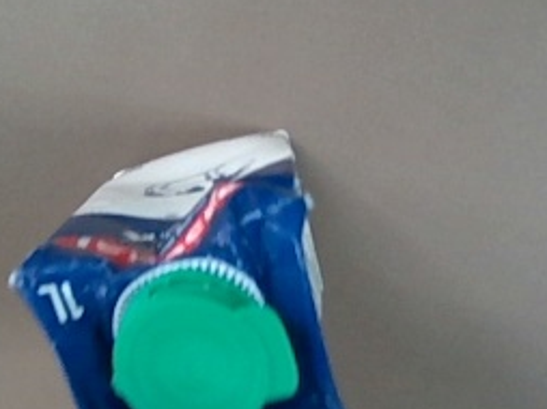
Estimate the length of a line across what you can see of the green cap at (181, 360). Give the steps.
True span ≈ 3.3 cm
Endpoints: (126, 399), (262, 304)
Span in the image = √((262 - 126)² + (399 - 304)²) = 166 px
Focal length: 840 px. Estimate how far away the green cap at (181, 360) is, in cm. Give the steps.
Distance = focal length · true span / span in the image = 840 · 3.3 / 166 = 16.7 cm
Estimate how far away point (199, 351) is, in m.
0.161
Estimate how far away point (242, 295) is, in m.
0.164
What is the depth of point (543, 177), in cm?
34.1
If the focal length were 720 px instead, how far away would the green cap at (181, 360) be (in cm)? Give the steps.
Distance = focal length · true span / span in the image = 720 · 3.3 / 166 = 14.3 cm
